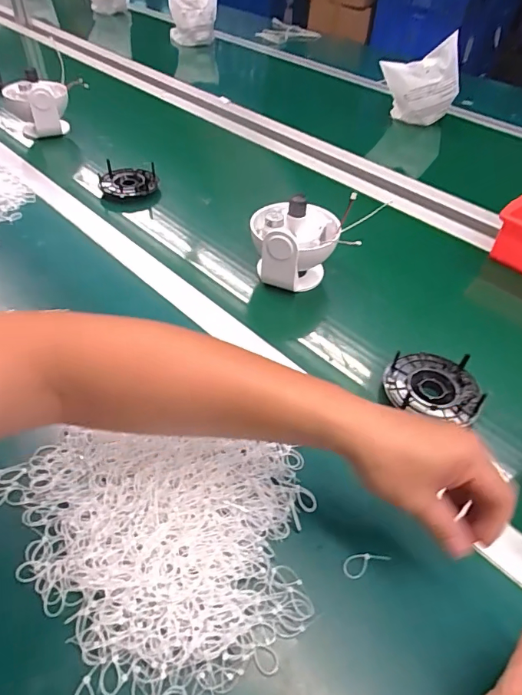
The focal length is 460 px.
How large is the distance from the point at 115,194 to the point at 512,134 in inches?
35.14

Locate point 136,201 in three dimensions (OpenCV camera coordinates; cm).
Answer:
(-21.1, -24.7, 77.7)

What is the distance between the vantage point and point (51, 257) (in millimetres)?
690

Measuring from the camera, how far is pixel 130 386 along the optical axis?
0.316 metres

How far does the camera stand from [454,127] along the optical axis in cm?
109.3

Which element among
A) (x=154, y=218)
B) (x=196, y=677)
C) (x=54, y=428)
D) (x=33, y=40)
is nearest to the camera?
(x=196, y=677)

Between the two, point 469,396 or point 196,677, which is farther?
point 469,396

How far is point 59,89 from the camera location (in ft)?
3.086

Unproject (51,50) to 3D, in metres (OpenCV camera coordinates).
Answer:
(-0.686, -0.972, 1.504)

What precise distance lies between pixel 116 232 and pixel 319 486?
567 millimetres

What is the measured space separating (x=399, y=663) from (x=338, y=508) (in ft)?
0.392

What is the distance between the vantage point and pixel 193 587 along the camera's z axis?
34.4cm

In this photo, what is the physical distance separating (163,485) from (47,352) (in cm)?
15.3

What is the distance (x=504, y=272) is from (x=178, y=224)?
1.752ft

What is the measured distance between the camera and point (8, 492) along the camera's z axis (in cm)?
40.9

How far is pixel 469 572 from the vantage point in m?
0.376

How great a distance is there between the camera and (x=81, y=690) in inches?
12.29

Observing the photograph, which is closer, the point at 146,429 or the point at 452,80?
the point at 146,429

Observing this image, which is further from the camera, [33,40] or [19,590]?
[33,40]

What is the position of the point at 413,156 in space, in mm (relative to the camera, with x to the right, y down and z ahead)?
(384, -482, 1159)

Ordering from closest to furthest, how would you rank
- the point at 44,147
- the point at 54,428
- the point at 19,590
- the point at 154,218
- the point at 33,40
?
1. the point at 19,590
2. the point at 54,428
3. the point at 154,218
4. the point at 44,147
5. the point at 33,40

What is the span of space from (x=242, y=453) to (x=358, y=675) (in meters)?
0.187

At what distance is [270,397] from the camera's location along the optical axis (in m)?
0.319
